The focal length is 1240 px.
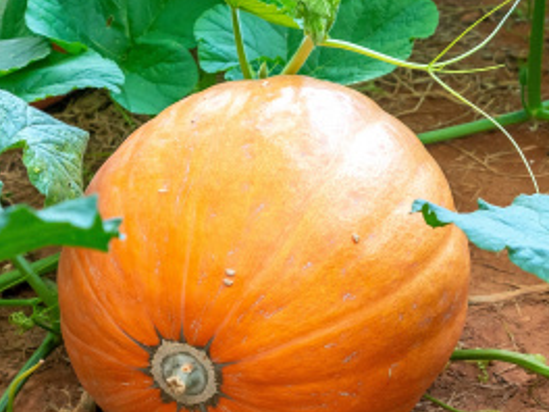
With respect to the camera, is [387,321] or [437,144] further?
[437,144]

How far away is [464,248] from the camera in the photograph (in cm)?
188

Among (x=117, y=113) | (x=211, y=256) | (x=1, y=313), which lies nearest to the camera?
(x=211, y=256)

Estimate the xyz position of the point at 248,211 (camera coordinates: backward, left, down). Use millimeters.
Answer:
(-1746, 36, 7)

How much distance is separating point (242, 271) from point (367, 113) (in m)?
0.35

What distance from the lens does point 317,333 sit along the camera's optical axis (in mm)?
1730

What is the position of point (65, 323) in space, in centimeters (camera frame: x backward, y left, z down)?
(-192, 32, 18)

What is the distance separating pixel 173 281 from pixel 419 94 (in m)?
1.22

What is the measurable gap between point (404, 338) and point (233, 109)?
420 mm

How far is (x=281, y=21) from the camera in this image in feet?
6.14

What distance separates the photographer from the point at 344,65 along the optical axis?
6.95 feet

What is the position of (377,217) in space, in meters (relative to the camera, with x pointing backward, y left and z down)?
(-1.78, -0.15, 0.02)

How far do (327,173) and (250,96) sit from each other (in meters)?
0.19

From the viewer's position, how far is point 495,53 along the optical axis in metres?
2.95

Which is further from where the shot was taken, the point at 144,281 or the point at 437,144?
the point at 437,144

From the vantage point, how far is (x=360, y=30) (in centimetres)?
216

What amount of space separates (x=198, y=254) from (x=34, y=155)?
0.29m

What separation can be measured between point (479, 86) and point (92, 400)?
126 cm

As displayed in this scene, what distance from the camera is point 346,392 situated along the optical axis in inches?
69.6

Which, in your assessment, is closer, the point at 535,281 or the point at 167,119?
the point at 167,119

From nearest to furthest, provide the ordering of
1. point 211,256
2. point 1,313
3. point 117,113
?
point 211,256
point 1,313
point 117,113

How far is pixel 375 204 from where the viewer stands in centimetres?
178

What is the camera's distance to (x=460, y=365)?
6.98ft
